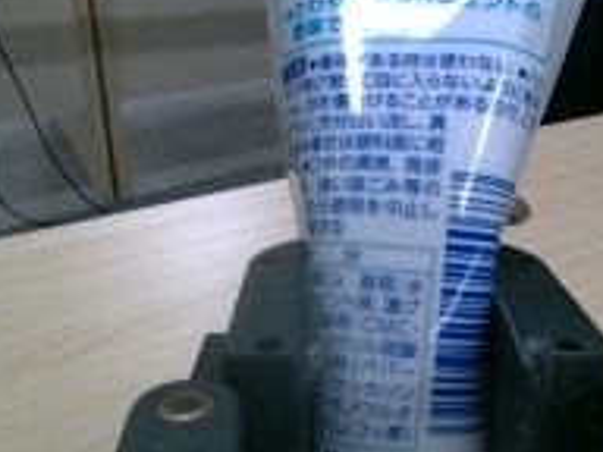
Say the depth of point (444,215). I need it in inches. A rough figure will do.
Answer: 3 in
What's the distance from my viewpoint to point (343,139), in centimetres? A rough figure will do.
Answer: 9 cm
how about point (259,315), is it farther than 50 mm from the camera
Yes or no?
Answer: yes
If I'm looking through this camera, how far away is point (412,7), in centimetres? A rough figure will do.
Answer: 9 cm
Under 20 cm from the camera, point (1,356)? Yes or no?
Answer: no
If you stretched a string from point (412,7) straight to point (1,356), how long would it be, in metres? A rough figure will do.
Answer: 0.30 m
